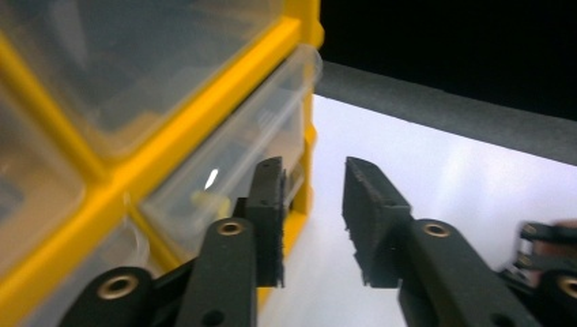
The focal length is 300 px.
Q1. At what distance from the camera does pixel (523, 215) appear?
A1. About 12.3 in.

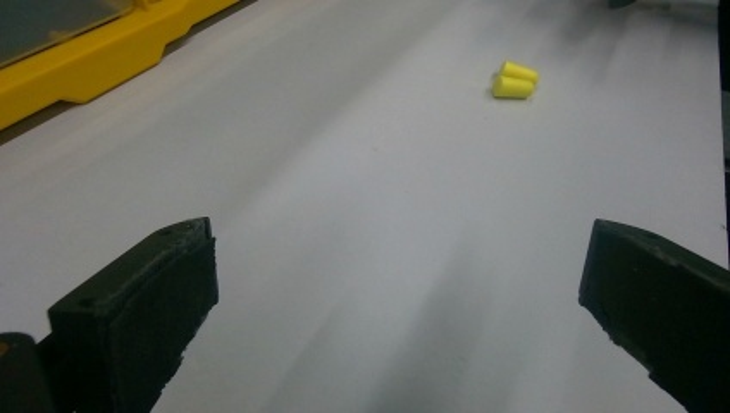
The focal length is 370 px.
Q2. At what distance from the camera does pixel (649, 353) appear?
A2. About 2.9 in.

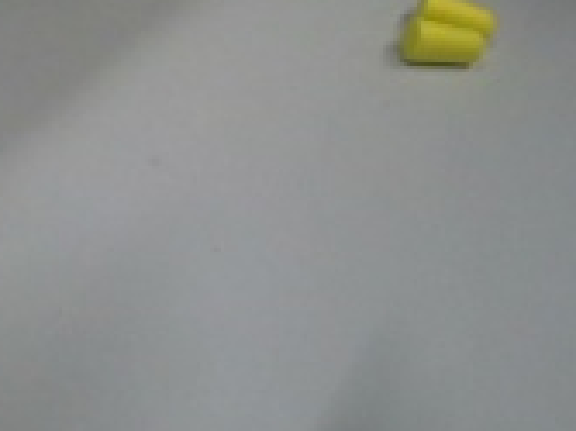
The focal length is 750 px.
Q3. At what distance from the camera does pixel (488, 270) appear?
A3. About 7.3 in.

